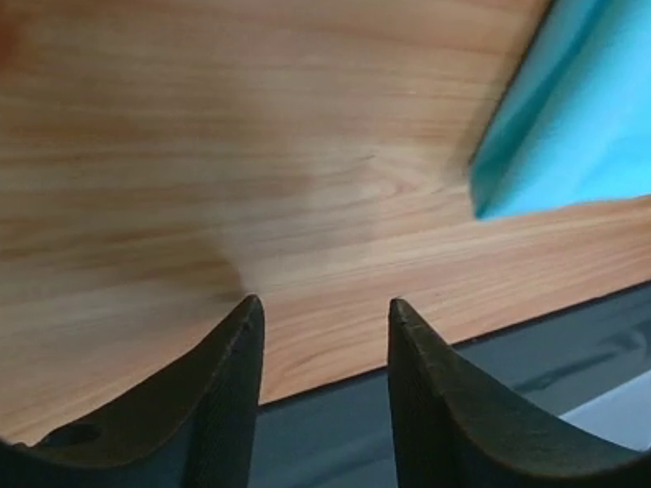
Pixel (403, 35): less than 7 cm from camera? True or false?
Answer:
False
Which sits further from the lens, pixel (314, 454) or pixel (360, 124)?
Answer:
Pixel (314, 454)
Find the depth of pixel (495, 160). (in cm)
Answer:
15.5 cm
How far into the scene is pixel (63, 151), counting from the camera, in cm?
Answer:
10.0 cm
